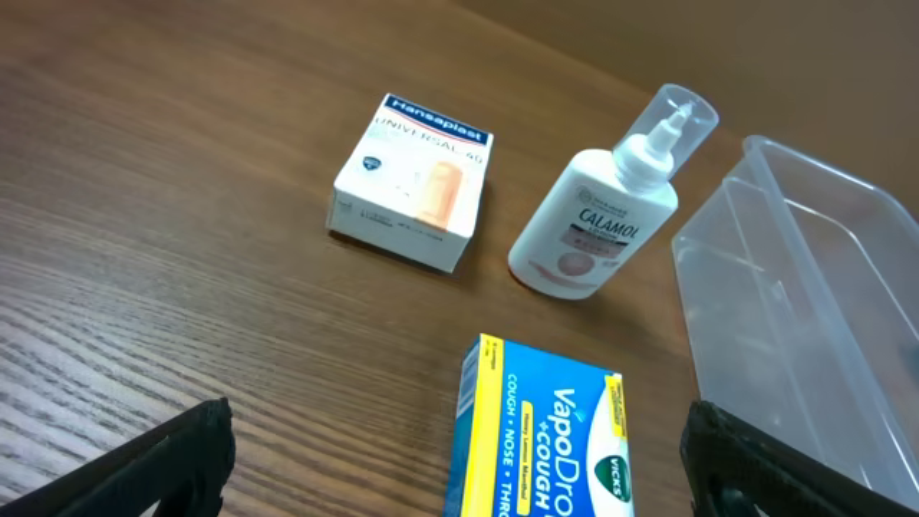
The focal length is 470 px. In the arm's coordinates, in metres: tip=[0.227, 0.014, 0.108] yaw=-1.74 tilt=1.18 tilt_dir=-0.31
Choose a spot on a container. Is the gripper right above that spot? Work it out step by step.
Container: pixel (796, 246)
Where the gripper would land: below the picture
Gap right in the picture ~ 0.202 m
Gap up in the picture ~ 0.131 m
Picture right, in the arm's axes = (cos(yaw), sin(yaw)) = (cos(-1.74), sin(-1.74)) = (-0.168, -0.986)
Picture up, in the arm's axes = (-sin(yaw), cos(yaw)) = (0.986, -0.168)
Move = gap right * picture right + gap up * picture up = 0.202 * (-0.168, -0.986) + 0.131 * (0.986, -0.168) = (0.095, -0.221) m
New position = tip + move = (0.227, 0.014) + (0.095, -0.221) = (0.322, -0.207) m
Length of the move = sqrt(0.095**2 + (-0.221)**2) = 0.241 m
Lined up (within 0.02 m)? 0.241 >= 0.02, so no
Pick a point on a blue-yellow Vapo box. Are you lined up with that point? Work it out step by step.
Blue-yellow Vapo box: pixel (540, 437)
Where the gripper would land: below the picture
Gap right in the picture ~ 0.071 m
Gap up in the picture ~ 0.036 m
Picture right, in the arm's axes = (cos(yaw), sin(yaw)) = (cos(-1.74), sin(-1.74)) = (-0.168, -0.986)
Picture up, in the arm's axes = (-sin(yaw), cos(yaw)) = (0.986, -0.168)
Move = gap right * picture right + gap up * picture up = 0.071 * (-0.168, -0.986) + 0.036 * (0.986, -0.168) = (0.024, -0.076) m
New position = tip + move = (0.227, 0.014) + (0.024, -0.076) = (0.251, -0.062) m
Length of the move = sqrt(0.024**2 + (-0.076)**2) = 0.080 m
Lined up (within 0.02 m)? 0.080 >= 0.02, so no
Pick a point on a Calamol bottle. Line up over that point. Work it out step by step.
Calamol bottle: pixel (608, 206)
Where the gripper would land: below the picture
Gap right in the picture ~ 0.095 m
Gap up in the picture ~ 0.140 m
Picture right, in the arm's axes = (cos(yaw), sin(yaw)) = (cos(-1.74), sin(-1.74)) = (-0.168, -0.986)
Picture up, in the arm's axes = (-sin(yaw), cos(yaw)) = (0.986, -0.168)
Move = gap right * picture right + gap up * picture up = 0.095 * (-0.168, -0.986) + 0.140 * (0.986, -0.168) = (0.122, -0.117) m
New position = tip + move = (0.227, 0.014) + (0.122, -0.117) = (0.349, -0.103) m
Length of the move = sqrt(0.122**2 + (-0.117)**2) = 0.169 m
Lined up already (within 0.02 m)? 0.169 >= 0.02, so no
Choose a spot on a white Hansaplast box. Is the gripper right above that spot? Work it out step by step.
White Hansaplast box: pixel (407, 194)
Where the gripper would land: below the picture
Gap right in the picture ~ -0.001 m
Gap up in the picture ~ 0.160 m
Picture right, in the arm's axes = (cos(yaw), sin(yaw)) = (cos(-1.74), sin(-1.74)) = (-0.168, -0.986)
Picture up, in the arm's axes = (-sin(yaw), cos(yaw)) = (0.986, -0.168)
Move = gap right * picture right + gap up * picture up = -0.001 * (-0.168, -0.986) + 0.160 * (0.986, -0.168) = (0.158, -0.026) m
New position = tip + move = (0.227, 0.014) + (0.158, -0.026) = (0.385, -0.012) m
Length of the move = sqrt(0.158**2 + (-0.026)**2) = 0.160 m
Lined up (within 0.02 m)? 0.160 >= 0.02, so no
